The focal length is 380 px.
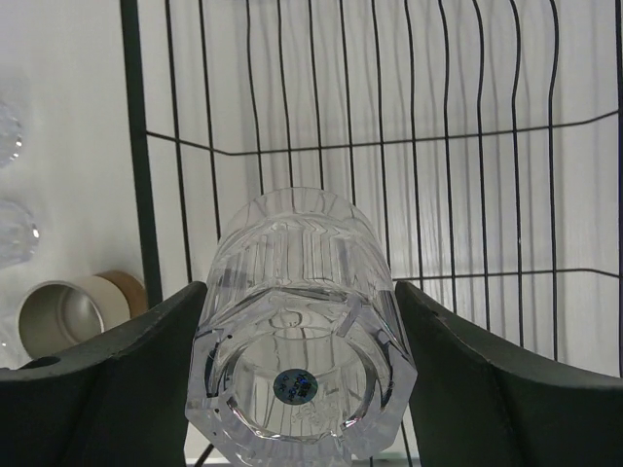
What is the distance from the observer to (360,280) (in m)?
0.11

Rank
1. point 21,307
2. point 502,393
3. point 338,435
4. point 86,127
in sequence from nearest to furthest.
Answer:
1. point 502,393
2. point 338,435
3. point 21,307
4. point 86,127

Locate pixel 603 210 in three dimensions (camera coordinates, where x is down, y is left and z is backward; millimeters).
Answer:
(-22, -245, -317)

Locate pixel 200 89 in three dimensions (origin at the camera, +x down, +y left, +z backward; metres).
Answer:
(-0.136, 0.103, -0.351)

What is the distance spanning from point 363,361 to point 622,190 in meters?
0.33

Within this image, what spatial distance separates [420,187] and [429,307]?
24.1cm

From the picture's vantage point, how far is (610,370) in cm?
32.6

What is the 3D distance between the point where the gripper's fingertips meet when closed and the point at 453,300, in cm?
23.4

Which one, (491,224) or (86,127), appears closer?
(491,224)

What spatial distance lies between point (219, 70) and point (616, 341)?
1.389 feet

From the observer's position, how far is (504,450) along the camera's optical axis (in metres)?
0.06

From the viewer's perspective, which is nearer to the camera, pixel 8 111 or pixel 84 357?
pixel 84 357

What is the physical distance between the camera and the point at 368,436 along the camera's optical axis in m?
0.11

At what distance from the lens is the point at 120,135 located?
1.195ft

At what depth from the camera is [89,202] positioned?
1.228 feet

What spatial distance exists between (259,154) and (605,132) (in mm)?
294

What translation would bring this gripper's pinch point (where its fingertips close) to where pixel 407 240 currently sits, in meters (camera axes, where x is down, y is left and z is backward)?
(-0.017, -0.089, -0.192)

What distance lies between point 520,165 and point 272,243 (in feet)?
0.92

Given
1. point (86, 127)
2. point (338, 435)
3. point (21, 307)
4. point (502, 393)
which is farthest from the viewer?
point (86, 127)

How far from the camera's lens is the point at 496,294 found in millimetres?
335

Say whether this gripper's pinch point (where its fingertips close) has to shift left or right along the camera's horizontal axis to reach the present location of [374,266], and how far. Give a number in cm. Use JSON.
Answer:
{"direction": "right", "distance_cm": 2.5}

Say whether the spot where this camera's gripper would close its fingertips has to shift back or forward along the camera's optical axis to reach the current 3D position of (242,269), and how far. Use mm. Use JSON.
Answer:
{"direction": "back", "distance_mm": 29}

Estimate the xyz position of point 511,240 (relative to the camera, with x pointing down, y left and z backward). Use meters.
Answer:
(0.003, -0.174, -0.329)

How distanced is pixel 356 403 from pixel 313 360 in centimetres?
1.9

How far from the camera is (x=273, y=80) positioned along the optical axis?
13.46 inches

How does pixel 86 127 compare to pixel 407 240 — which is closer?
pixel 407 240

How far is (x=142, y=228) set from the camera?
1.196 feet
